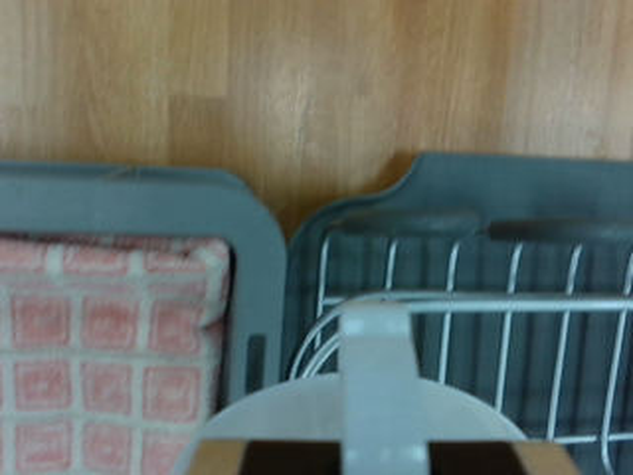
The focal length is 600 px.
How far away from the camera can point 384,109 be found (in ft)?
1.02

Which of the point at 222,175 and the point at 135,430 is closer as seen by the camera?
the point at 135,430

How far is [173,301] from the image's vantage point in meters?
0.20

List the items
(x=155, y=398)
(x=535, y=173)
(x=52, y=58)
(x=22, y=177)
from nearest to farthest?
(x=22, y=177) < (x=155, y=398) < (x=52, y=58) < (x=535, y=173)

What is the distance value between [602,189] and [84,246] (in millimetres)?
259

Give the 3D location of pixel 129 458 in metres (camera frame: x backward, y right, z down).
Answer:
(-0.208, -0.067, 0.076)

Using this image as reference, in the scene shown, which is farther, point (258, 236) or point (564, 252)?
point (564, 252)

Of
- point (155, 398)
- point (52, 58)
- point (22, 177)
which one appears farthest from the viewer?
point (52, 58)

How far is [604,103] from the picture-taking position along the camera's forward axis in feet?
1.10

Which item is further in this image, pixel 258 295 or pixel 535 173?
pixel 535 173

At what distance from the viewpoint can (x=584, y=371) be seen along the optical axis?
12.91 inches

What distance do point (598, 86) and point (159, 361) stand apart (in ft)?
0.89

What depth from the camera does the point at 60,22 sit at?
277 mm

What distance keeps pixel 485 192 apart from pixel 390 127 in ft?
0.19

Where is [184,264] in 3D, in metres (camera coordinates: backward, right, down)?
(-0.183, -0.043, 0.008)

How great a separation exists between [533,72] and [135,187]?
23.2 centimetres

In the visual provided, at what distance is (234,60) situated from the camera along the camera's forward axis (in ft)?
0.96

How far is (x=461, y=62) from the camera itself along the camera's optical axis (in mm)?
316

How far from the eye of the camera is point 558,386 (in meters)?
0.32

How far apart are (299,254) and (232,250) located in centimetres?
9.6

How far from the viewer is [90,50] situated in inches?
11.06

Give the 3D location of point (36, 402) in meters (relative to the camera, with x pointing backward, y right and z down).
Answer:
(-0.205, -0.098, 0.056)
